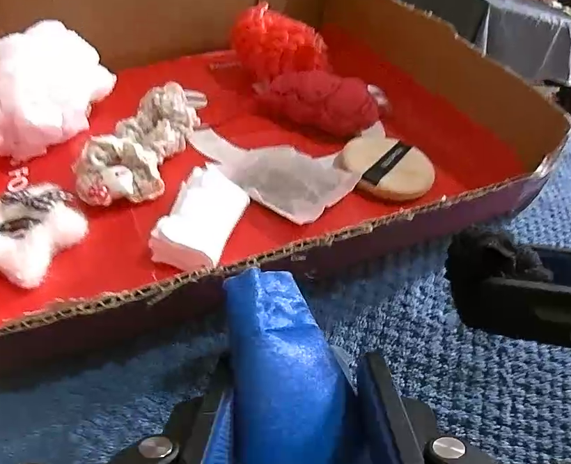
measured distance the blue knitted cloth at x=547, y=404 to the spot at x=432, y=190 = 133 mm
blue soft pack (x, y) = x=286, y=425
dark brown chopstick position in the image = dark brown chopstick not found
